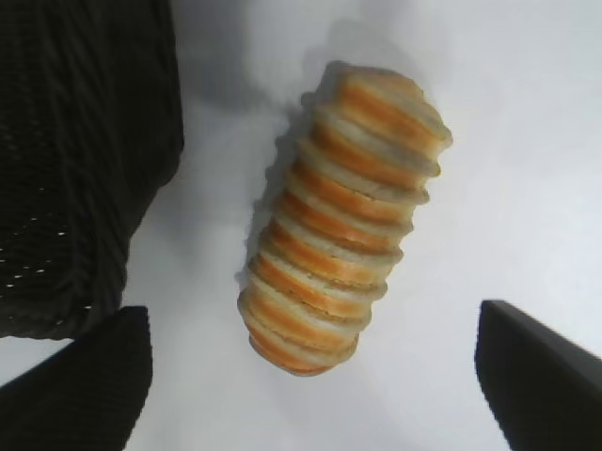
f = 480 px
[INFO] Euclidean the surface at [297, 418]–the surface at [224, 316]: 7.7 centimetres.
[INFO] estimated depth of the surface at [229, 42]: 25.0 centimetres.
[INFO] viewer distance to the surface at [214, 23]: 25.0 centimetres.
[INFO] front-most of the surface at [224, 316], the surface at [349, 40]: The surface at [349, 40].
[INFO] lens-to-surface at [297, 418] distance: 29.6 centimetres.
[INFO] depth reading for the surface at [247, 54]: 25.0 centimetres.
[INFO] camera-to-surface at [312, 41] distance: 24.2 centimetres.
